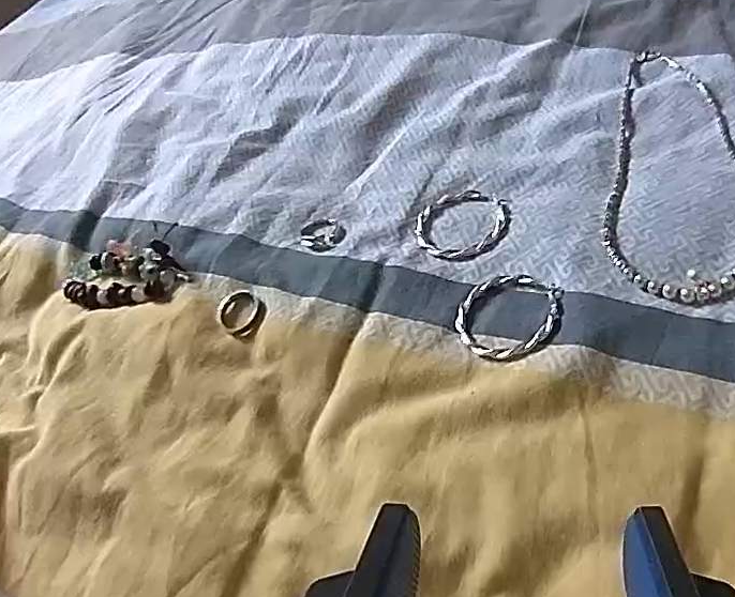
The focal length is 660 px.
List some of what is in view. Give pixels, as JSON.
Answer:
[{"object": "small silver ring", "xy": [320, 232]}, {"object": "gold ring", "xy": [242, 310]}, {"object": "beaded bracelet", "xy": [123, 278]}, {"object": "pearl necklace", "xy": [684, 209]}]

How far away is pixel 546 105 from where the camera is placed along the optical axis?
1.060 feet

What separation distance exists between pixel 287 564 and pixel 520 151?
21.1 cm

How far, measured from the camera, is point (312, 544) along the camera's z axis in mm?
213

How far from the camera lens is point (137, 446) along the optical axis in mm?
261

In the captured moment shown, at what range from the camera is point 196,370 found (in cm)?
27.9

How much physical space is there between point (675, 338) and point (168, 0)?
63.6cm

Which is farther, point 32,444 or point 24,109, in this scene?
point 24,109

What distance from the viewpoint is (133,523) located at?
235mm

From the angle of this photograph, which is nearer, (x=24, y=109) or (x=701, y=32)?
(x=701, y=32)

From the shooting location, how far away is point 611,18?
0.361 meters

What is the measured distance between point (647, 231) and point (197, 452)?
200 mm

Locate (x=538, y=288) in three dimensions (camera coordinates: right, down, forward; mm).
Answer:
(65, -4, 249)

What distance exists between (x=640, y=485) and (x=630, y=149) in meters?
0.165

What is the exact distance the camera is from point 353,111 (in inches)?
14.40

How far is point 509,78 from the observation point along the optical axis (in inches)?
13.64

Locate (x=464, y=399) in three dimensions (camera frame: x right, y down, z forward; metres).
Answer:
(0.034, 0.036, 0.229)

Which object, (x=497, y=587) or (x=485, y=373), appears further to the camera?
(x=485, y=373)
